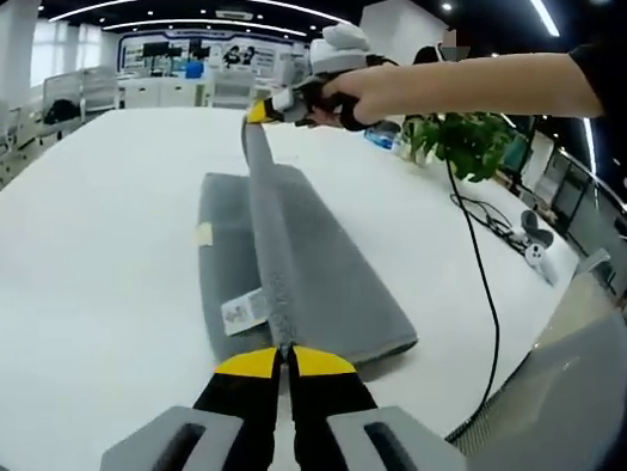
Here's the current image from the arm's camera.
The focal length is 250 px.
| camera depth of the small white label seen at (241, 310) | 8.2 inches |
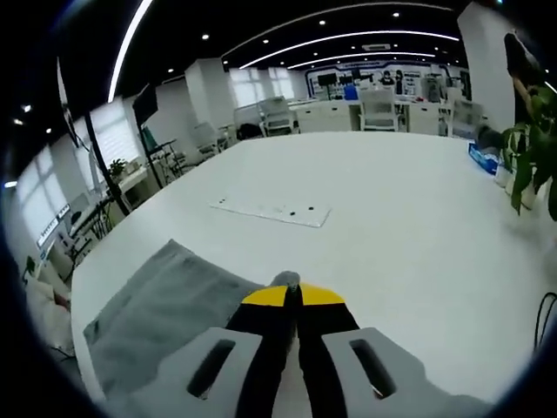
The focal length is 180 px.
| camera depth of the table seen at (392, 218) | 10.2 inches |
